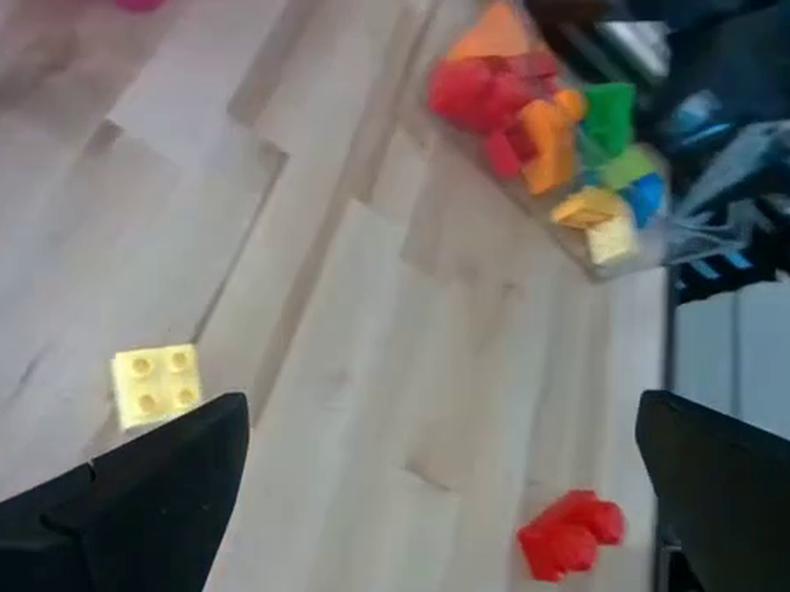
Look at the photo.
The distance from the fingertips to the yellow brick is 17cm.
